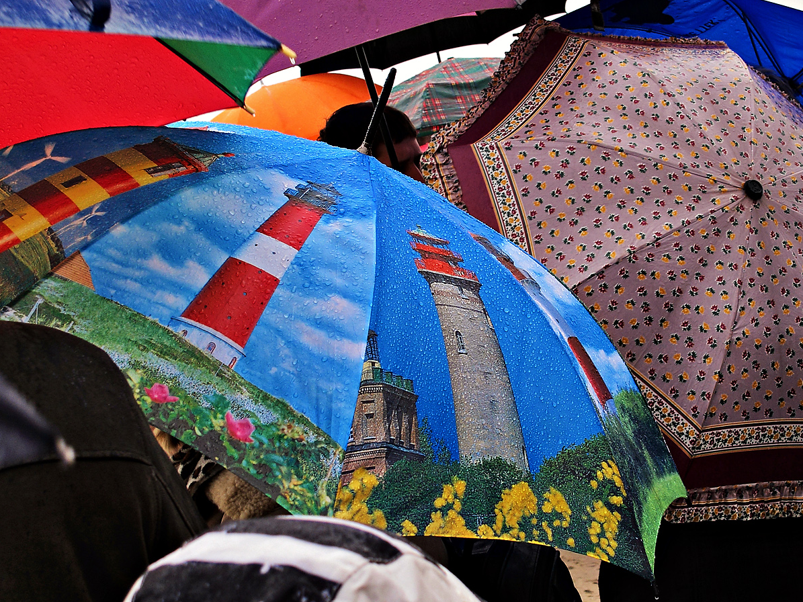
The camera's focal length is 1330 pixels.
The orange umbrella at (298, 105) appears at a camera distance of 4.13 m.
